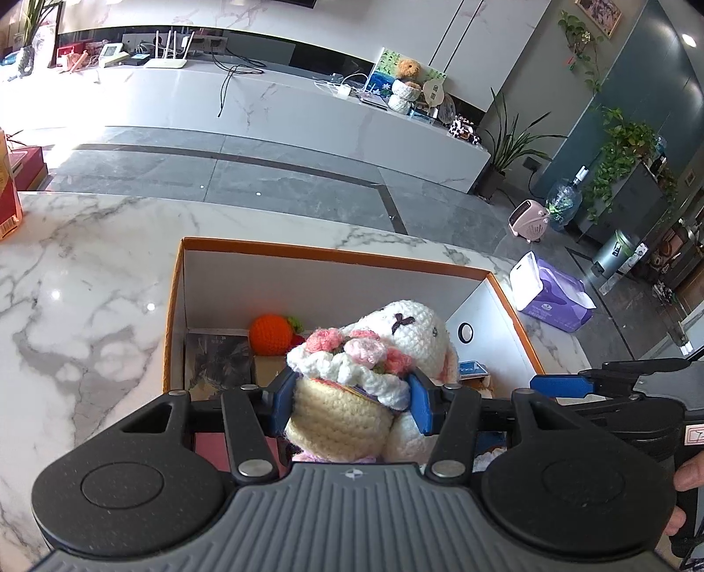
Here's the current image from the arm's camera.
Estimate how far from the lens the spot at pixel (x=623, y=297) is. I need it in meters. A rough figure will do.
2.2 m
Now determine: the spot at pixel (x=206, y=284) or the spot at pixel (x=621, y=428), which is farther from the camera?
the spot at pixel (x=206, y=284)
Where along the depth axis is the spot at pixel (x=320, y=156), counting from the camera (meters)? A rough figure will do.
1.5 m
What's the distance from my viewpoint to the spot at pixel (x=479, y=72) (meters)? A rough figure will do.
1.5 m
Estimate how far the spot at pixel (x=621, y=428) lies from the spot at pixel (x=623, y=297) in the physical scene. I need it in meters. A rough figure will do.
3.1 m
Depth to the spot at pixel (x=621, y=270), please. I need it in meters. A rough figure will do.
2.5 m
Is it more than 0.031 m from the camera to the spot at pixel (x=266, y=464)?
yep
